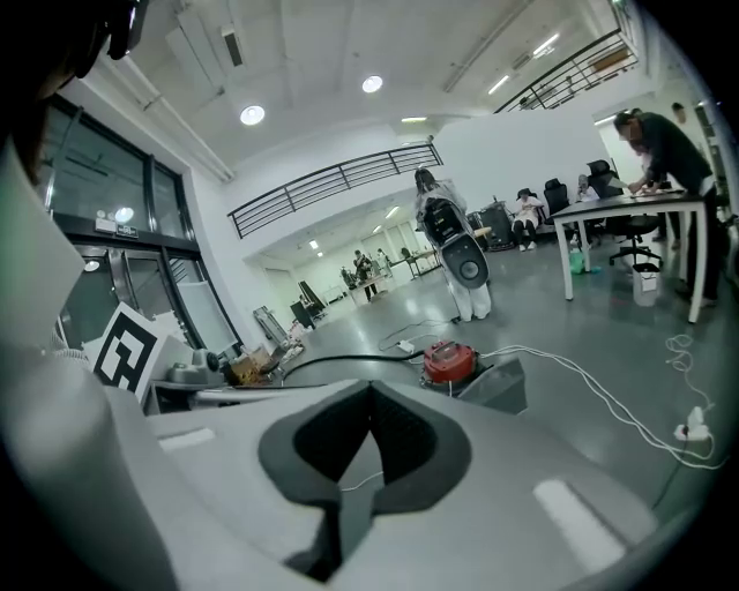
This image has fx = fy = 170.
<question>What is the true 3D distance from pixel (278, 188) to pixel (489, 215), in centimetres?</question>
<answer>501.2 centimetres</answer>
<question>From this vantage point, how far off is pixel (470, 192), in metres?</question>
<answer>3.896 metres</answer>
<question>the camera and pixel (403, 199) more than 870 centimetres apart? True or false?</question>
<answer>False</answer>
